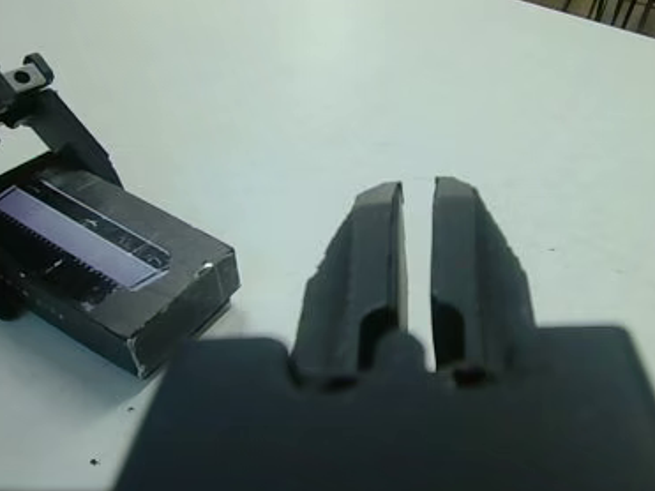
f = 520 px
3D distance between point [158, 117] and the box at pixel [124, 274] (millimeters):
162
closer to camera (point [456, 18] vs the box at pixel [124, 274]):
box at pixel [124, 274]
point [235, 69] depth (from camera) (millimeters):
406
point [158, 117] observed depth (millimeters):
352
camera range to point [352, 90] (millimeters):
388
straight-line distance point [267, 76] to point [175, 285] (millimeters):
228
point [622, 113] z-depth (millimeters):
378
